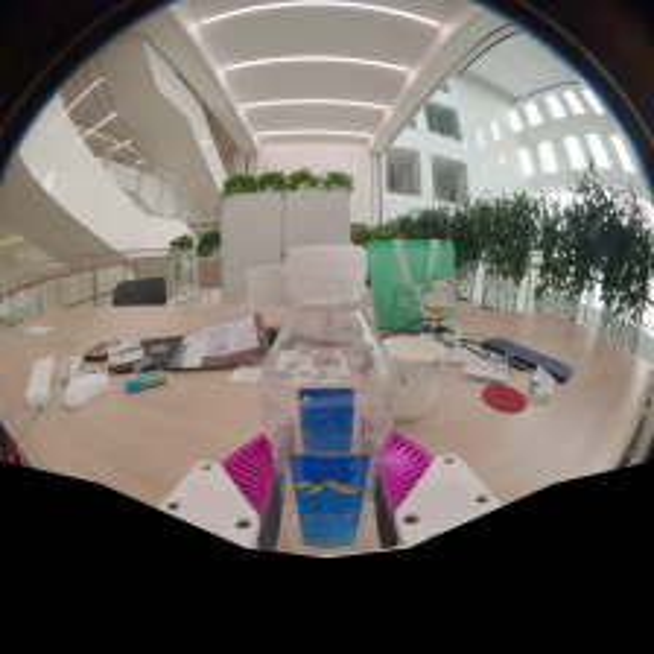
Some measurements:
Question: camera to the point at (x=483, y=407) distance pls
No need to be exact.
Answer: Roughly 33 cm.

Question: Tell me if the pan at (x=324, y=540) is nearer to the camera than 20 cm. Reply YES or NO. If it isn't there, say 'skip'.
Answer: skip

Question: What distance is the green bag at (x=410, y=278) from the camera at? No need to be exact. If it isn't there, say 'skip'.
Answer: About 66 cm from the camera.

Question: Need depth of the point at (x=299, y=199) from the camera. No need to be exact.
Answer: The point at (x=299, y=199) sits about 276 cm away.

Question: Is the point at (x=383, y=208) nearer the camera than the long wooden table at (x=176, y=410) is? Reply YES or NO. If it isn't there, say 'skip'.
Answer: NO

